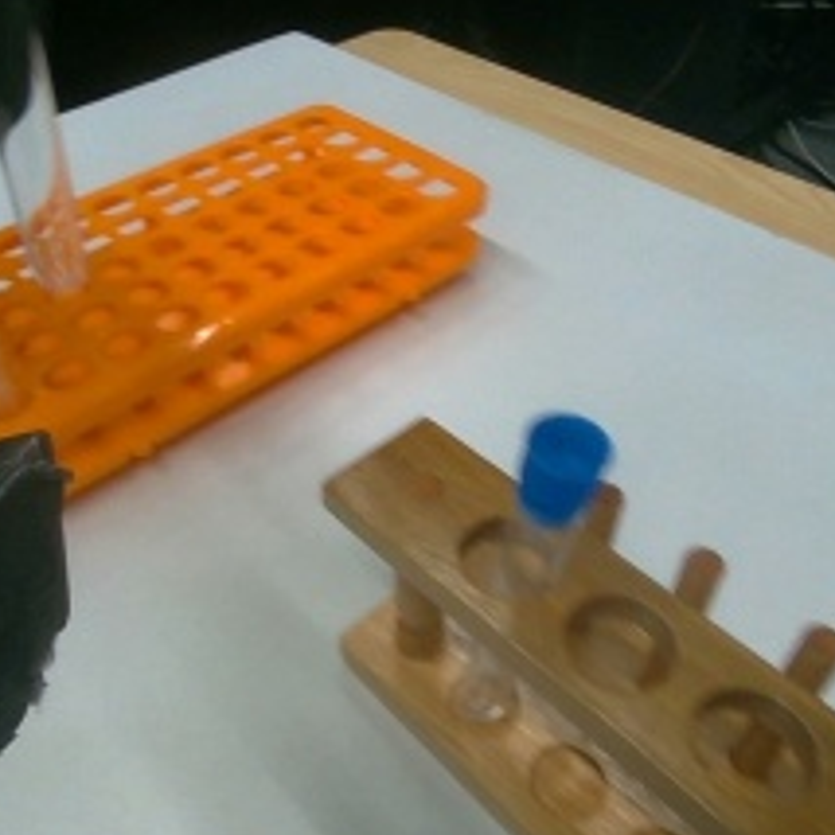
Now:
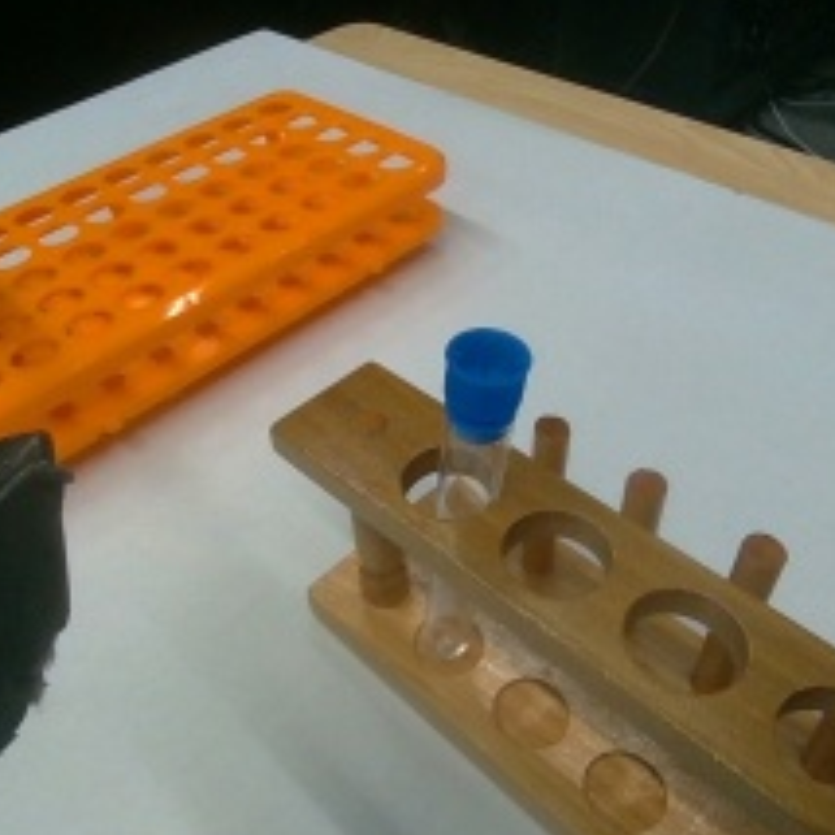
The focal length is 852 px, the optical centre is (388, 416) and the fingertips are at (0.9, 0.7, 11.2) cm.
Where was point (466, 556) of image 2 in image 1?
[524, 637]
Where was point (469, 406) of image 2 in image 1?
[547, 496]
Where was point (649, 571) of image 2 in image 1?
[715, 668]
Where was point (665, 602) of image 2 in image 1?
[728, 700]
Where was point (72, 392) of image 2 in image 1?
[103, 415]
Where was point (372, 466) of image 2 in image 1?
[428, 533]
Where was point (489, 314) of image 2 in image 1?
[525, 350]
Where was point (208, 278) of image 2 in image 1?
[245, 302]
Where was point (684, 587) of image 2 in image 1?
[751, 687]
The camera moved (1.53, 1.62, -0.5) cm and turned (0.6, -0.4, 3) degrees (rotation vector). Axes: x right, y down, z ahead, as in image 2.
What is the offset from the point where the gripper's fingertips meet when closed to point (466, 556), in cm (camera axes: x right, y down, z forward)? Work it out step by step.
Match in image 1: (524, 637)
Lens distortion: small
With the camera's turn undone = (524, 637) rotated by (-0.6, 0.4, -3) degrees = (542, 639)
Parallax in y = 639 - 556 = 83 px
Pixels from centre = 639 - 416 = 223 px
Depth = (focal length · move down - pixels from centre · move ahead) / parallax = (852 · 1.62 - 223 · (-0.5)) / 83 = (1380.24 - (-111.5)) / 83 = 1491.74 / 83 = 18.0 cm
Right of the camera = (x - centre x) · depth / focal length = (466 - 388) · 18.0 / 852 = 1.6 cm
Down from the camera = (y - centre y) · depth / focal length = (556 - 416) · 18.0 / 852 = 3.0 cm
From the fingertips = (right, down, depth) - fingertips = (1.6, 3.0, 18.0) - (0.9, 0.7, 11.2) = (0.7, 2.3, 6.8) cm
Is that point where the fingertips would close? no
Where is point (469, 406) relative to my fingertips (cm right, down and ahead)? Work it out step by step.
Match in image 1: (547, 496)
Lens distortion: small
With the camera's turn undone = (547, 496) rotated by (-0.6, 0.4, -3) degrees = (558, 497)
Parallax in y = 497 - 406 = 91 px
Pixels from centre = 497 - 416 = 81 px
Depth = (focal length · move down - pixels from centre · move ahead) / parallax = (852 · 1.62 - 81 · (-0.5)) / 91 = (1380.24 - (-40.5)) / 91 = 1420.74 / 91 = 15.6 cm
Right of the camera = (x - centre x) · depth / focal length = (469 - 388) · 15.6 / 852 = 1.5 cm
Down from the camera = (y - centre y) · depth / focal length = (406 - 416) · 15.6 / 852 = -0.2 cm
From the fingertips = (right, down, depth) - fingertips = (1.5, -0.2, 15.6) - (0.9, 0.7, 11.2) = (0.6, -0.9, 4.4) cm
Is that point where the fingertips would close? no
